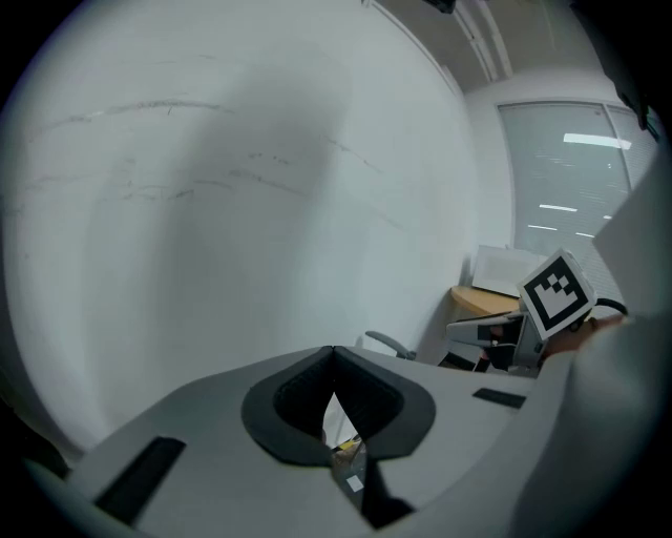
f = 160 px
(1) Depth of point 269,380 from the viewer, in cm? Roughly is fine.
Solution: In camera coordinates, point 269,380 has a depth of 6 centimeters.
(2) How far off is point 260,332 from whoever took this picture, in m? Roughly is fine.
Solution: The distance from the camera to point 260,332 is 0.23 meters.
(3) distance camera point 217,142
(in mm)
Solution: Point 217,142 appears at a camera distance of 144 millimeters.
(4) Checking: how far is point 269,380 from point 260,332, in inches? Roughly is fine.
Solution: The distance separating point 269,380 and point 260,332 is roughly 8 inches.
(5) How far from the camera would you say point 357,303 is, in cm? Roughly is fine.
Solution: The camera is separated from point 357,303 by 34 centimeters.
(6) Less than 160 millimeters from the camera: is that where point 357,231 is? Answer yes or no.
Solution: no
